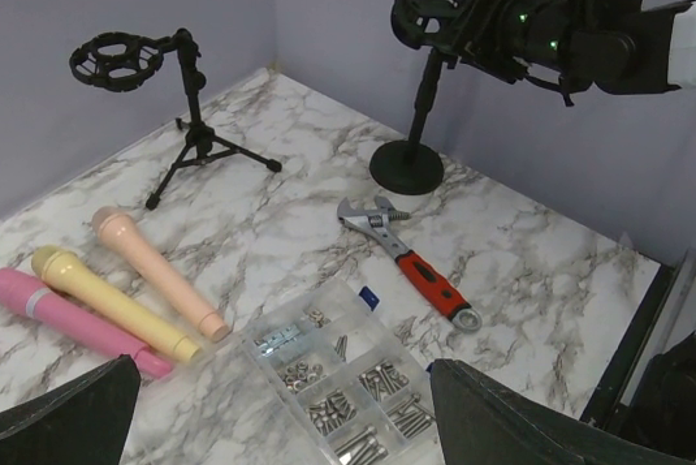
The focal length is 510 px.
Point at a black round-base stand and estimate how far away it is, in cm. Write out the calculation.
Location: (419, 176)
Opposite edges: (370, 168), (442, 168)
Apparent size = 442 - 370 = 72 px
Physical size ≈ 10.9 cm
Distance from the camera = focal length × physical size / apparent size = 510 × 10.9 / 72 = 77.2 cm
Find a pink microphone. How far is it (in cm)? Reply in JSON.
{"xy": [12, 287], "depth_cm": 55.7}
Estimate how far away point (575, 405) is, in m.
0.55
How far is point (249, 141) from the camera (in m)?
0.79
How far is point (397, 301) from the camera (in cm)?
62.1
